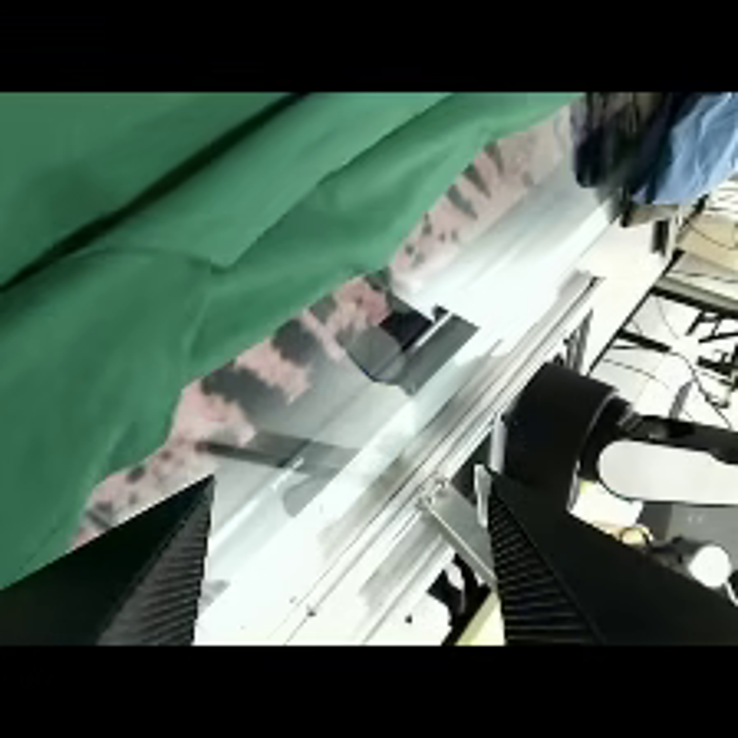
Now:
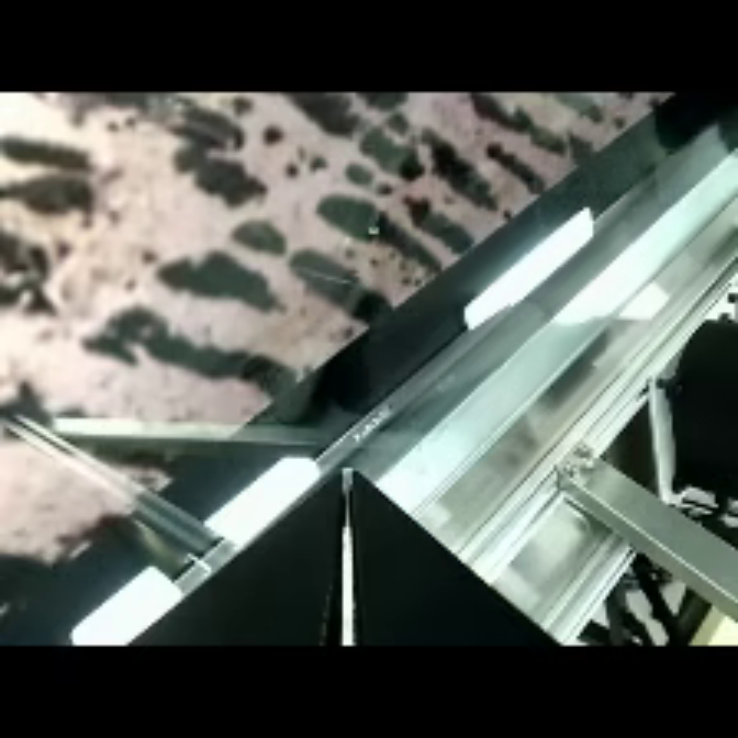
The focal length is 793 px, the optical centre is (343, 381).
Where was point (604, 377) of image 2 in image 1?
[463, 412]
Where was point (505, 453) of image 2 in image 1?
[382, 477]
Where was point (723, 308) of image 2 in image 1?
[558, 349]
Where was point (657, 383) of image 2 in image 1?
[501, 417]
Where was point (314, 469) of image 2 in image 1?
[241, 517]
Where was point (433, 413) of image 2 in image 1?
[334, 461]
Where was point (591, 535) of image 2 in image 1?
[431, 531]
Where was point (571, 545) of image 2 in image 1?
[415, 541]
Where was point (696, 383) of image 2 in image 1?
[530, 417]
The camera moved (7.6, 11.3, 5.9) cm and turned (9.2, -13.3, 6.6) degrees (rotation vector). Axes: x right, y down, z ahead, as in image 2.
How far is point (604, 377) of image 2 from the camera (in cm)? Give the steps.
In image 1: (463, 412)
Lens distortion: small
Corrected for the turn = (463, 412) rotated by (-9.2, 13.3, -6.6) degrees = (677, 522)
Parallax in y = 522 - 377 = 145 px
Pixels from centre = 522 - 381 = 141 px
Depth = (focal length × move down - pixels from centre × move ahead) / parallax = (793 × 11.3 - 141 × 5.9) / 145 = (8960.9 - 831.9) / 145 = 8129 / 145 = 56.1 cm
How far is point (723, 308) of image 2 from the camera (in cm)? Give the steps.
In image 1: (558, 349)
Lens distortion: small
Corrected for the turn = (558, 349) rotated by (-9.2, 13.3, -6.6) degrees = (776, 442)
Parallax in y = 442 - 308 = 134 px
Pixels from centre = 442 - 381 = 61 px
Depth = (focal length × move down - pixels from centre × move ahead) / parallax = (793 × 11.3 - 61 × 5.9) / 134 = (8960.9 - 359.9) / 134 = 8601 / 134 = 64.2 cm
